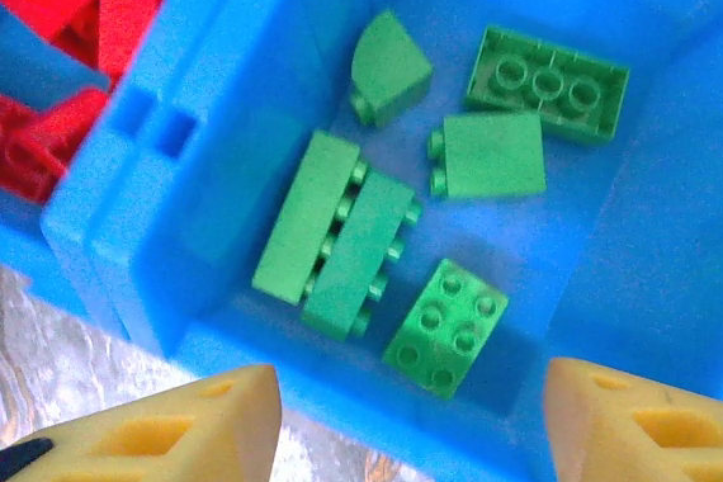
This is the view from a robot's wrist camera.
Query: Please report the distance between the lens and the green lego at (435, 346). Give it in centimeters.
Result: 19.4 cm
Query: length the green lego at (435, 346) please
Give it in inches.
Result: 1.8 in
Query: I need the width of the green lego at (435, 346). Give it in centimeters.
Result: 3.1 cm
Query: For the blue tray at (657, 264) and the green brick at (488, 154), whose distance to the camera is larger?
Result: the green brick
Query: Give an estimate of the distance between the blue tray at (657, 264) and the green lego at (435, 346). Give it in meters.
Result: 0.086 m
